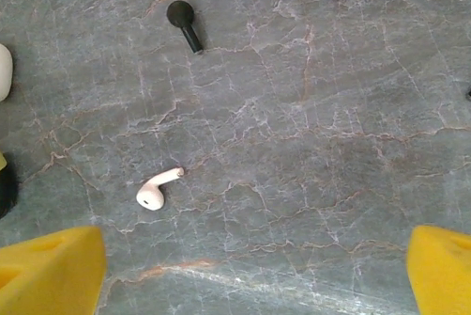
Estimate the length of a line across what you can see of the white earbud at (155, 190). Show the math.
Physical size ≈ 2.7 cm
Opposite edges: (144, 207), (170, 169)
Size in pixels = √((170 - 144)² + (207 - 169)²) = 46 px
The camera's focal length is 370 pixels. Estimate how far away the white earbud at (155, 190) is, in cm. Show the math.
Depth = focal length × physical size / size in pixels = 370 × 2.7 / 46 = 21.7 cm
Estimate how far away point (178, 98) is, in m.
0.22
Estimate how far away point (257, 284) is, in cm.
20.4
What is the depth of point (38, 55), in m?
0.26
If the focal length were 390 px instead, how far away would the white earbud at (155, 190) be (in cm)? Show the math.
Depth = focal length × physical size / size in pixels = 390 × 2.7 / 46 = 22.9 cm
